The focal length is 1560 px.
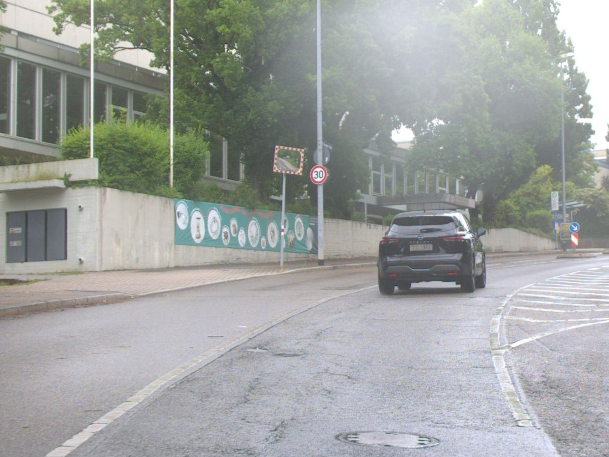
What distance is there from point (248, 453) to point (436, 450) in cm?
132

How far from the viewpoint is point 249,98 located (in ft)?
189

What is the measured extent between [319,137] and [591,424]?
148 ft

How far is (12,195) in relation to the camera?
47.1 metres

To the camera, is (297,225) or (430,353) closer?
(430,353)

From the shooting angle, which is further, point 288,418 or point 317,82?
point 317,82

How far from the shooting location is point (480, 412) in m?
12.7

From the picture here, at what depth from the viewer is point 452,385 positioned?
14.5 meters

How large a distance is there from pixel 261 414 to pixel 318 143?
45.0 metres

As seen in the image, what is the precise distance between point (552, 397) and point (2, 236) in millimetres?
35323

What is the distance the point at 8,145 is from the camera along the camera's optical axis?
4786 cm

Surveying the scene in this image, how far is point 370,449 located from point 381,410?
6.05 feet

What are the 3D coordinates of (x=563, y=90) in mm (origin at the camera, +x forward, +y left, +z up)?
(78860, -13132, 6905)

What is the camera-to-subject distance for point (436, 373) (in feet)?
50.7

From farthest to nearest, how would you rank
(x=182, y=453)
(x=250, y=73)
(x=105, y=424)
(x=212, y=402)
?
1. (x=250, y=73)
2. (x=212, y=402)
3. (x=105, y=424)
4. (x=182, y=453)

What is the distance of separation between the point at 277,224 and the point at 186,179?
20.6ft

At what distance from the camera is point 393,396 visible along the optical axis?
13.4 m

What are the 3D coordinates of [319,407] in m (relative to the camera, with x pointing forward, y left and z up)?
(12.80, -0.13, -1.45)

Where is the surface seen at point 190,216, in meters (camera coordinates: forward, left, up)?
(49.17, 3.57, 0.36)

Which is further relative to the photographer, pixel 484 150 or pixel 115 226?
pixel 484 150

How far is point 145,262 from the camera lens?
154 feet

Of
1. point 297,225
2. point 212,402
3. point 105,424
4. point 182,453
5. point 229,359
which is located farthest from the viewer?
point 297,225

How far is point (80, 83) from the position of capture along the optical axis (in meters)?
60.6
